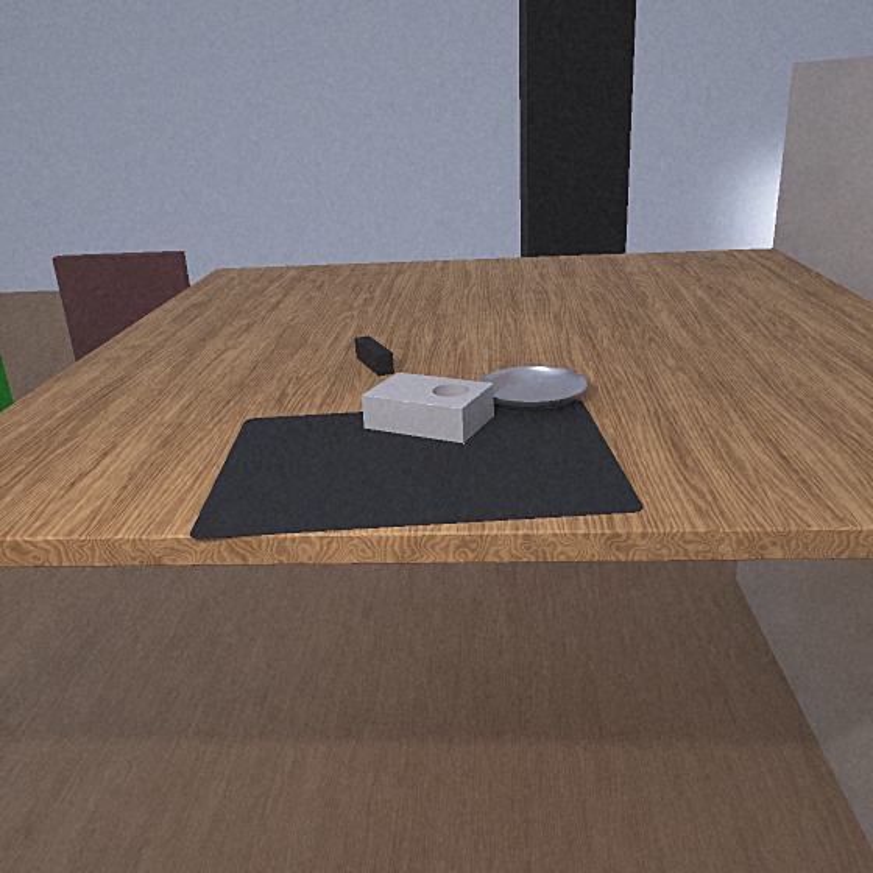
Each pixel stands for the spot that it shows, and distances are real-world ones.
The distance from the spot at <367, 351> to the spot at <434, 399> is 24.5 cm.
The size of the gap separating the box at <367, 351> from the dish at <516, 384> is 13.6 cm.
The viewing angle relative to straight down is 67°.
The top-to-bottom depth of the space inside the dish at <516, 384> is 1.5 cm.
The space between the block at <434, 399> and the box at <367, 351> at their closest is 10.5 cm.
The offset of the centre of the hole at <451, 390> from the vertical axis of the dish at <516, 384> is 11.2 cm.
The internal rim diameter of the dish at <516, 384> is 11.8 cm.
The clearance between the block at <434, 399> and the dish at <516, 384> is 0.6 cm.
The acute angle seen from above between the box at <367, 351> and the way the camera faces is 22°.
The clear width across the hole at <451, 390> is 3.9 cm.
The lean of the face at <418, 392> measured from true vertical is 90°.
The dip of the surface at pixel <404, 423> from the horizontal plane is 90°.
